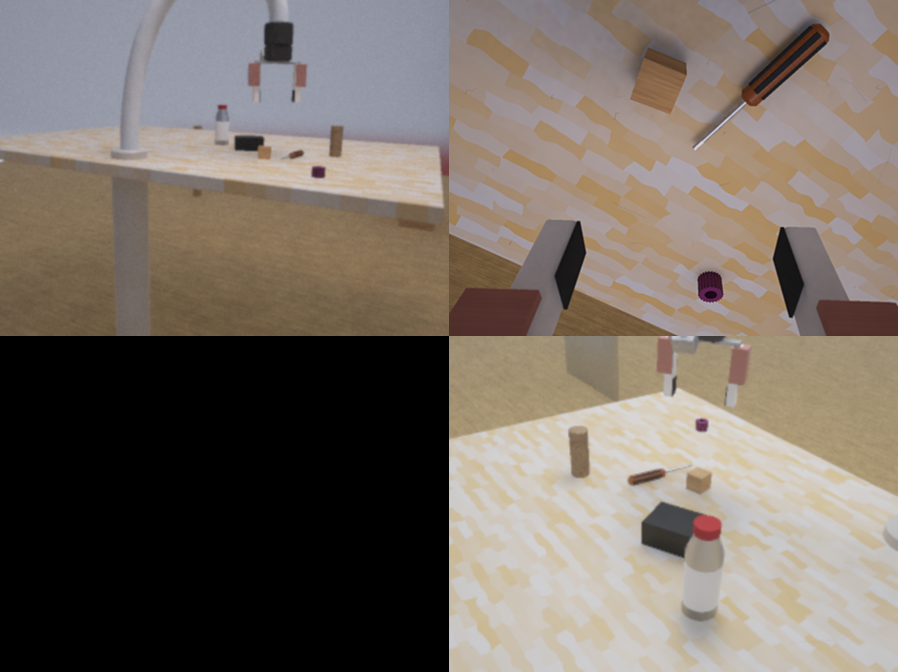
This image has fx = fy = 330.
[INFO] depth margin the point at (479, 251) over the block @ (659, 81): 125.4 cm
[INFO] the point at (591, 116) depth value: 26.9 cm
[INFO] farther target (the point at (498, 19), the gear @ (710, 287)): The gear @ (710, 287)
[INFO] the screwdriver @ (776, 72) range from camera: 23.0 cm
